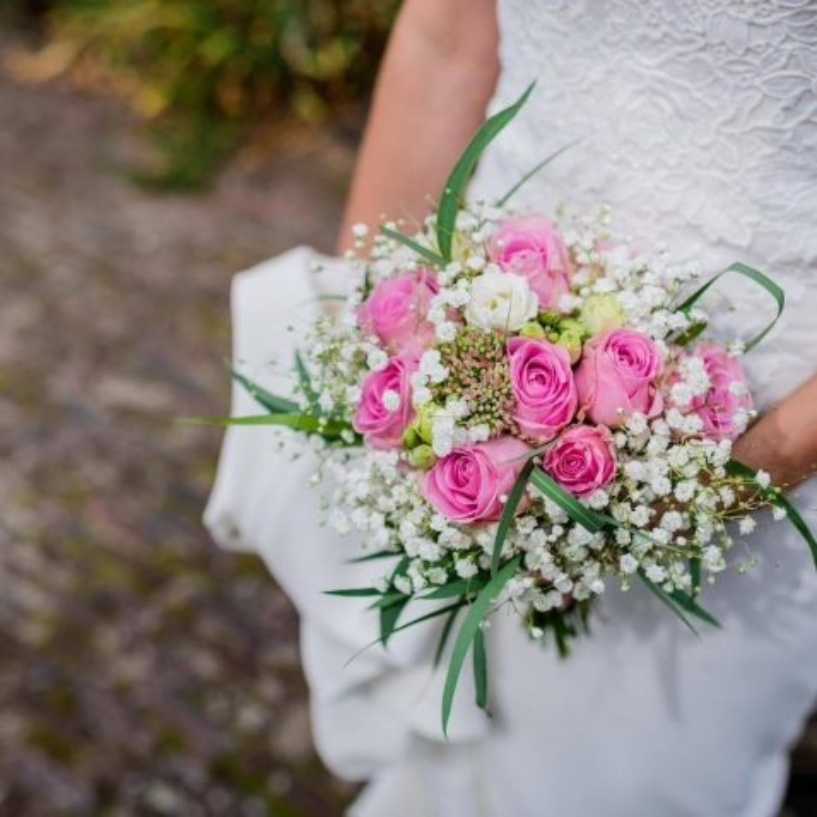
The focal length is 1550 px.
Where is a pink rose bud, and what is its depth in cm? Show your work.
Location: (476, 479)
Opposite edges: (433, 505), (530, 448)
Size in the image = sqrt((530 - 433)**2 + (505 - 448)**2) = 113 px
Physical size ~ 5.7 cm
Distance = focal length * physical size / size in the image = 1550 * 5.7 / 113 = 78.2 cm
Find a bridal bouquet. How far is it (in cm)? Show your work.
Location: (527, 419)
Opposite edges: (342, 301), (747, 563)
Size in the image = sqrt((747 - 342)**2 + (563 - 301)**2) = 482 px
Physical size ~ 25.1 cm
Distance = focal length * physical size / size in the image = 1550 * 25.1 / 482 = 80.7 cm
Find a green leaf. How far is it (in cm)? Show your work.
Location: (472, 633)
Opposite edges: (443, 732), (517, 556)
Size in the image = sqrt((517 - 443)**2 + (732 - 556)**2) = 191 px
Physical size ~ 9.7 cm
Distance = focal length * physical size / size in the image = 1550 * 9.7 / 191 = 78.7 cm
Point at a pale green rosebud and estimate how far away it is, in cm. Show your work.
Location: (600, 313)
Opposite edges: (580, 318), (623, 310)
Size in the image = sqrt((623 - 580)**2 + (318 - 310)**2) = 44 px
Physical size ~ 2.3 cm
Distance = focal length * physical size / size in the image = 1550 * 2.3 / 44 = 81.0 cm
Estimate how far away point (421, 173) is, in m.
1.045
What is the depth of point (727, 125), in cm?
85.7
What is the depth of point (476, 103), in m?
1.021
